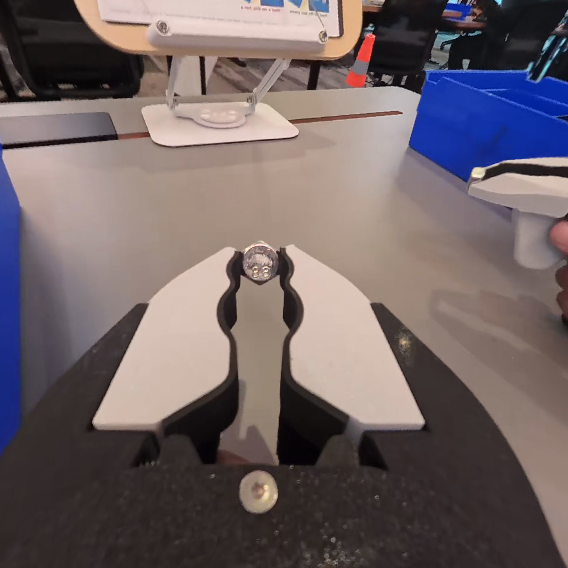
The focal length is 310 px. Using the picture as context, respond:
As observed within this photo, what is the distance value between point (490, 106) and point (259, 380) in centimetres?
41.2

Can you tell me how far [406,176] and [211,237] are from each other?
29.3 cm

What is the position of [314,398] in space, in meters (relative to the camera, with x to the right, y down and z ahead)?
(0.006, 0.024, 0.069)

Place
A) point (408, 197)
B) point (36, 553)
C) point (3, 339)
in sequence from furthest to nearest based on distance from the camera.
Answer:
point (408, 197) > point (3, 339) > point (36, 553)

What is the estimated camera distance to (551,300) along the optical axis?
0.29 meters

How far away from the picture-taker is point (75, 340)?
0.20m

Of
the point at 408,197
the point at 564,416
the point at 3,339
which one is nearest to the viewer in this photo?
the point at 3,339

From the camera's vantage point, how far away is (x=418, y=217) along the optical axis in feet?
1.19

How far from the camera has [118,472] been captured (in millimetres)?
54

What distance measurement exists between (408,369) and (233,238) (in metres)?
0.24

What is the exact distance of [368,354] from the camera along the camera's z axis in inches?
3.15

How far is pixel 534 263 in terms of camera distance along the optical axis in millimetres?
225

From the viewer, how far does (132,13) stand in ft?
0.99

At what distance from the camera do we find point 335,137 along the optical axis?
50.6 cm

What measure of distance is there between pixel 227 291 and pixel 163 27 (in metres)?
0.35

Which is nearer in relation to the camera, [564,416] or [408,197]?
[564,416]

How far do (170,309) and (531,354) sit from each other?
0.27m

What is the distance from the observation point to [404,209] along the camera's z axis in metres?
0.37

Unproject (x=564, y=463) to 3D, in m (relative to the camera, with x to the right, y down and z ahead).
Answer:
(0.156, 0.100, 0.192)

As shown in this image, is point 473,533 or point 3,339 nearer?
point 473,533

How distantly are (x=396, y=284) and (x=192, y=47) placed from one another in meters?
0.33

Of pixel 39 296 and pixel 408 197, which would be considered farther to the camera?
pixel 408 197

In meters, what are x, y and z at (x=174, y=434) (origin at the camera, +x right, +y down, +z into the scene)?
(-0.022, 0.030, 0.063)
